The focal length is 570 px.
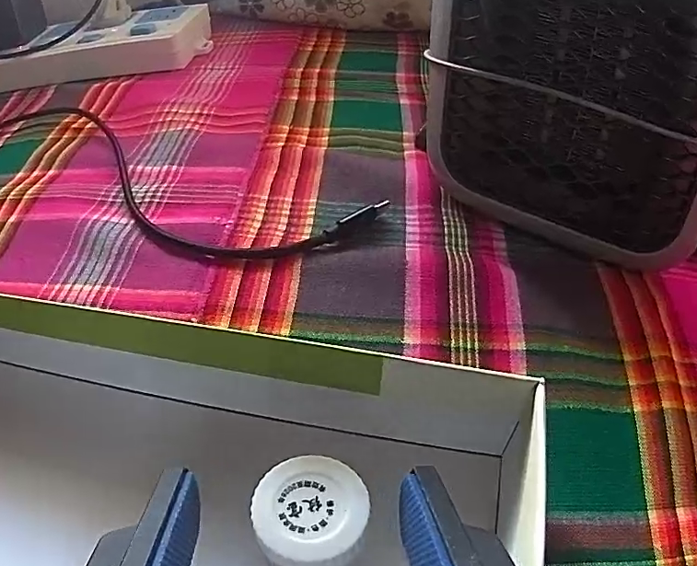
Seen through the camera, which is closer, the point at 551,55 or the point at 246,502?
the point at 246,502

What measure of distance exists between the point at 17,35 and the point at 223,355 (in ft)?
1.181

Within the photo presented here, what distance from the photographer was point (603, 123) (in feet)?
0.553

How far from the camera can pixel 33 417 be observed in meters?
0.151

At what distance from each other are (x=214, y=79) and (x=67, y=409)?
23.9cm

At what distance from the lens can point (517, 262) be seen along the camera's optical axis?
20.5 cm

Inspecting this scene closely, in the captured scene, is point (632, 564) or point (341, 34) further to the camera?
point (341, 34)

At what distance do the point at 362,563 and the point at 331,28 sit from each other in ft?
1.229

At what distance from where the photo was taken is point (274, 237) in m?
0.213

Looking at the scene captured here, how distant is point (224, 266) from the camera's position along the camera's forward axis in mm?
201

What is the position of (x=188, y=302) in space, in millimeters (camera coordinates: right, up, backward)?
(-54, -6, -188)

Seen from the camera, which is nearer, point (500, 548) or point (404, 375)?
point (500, 548)

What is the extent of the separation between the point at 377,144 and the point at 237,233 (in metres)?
0.089

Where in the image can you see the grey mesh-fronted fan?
[594, 91]

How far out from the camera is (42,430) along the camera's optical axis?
14.8cm

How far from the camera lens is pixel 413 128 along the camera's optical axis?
28.0 centimetres

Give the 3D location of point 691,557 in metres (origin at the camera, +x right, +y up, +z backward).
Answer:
(0.098, -0.072, -0.123)

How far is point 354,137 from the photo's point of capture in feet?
0.886
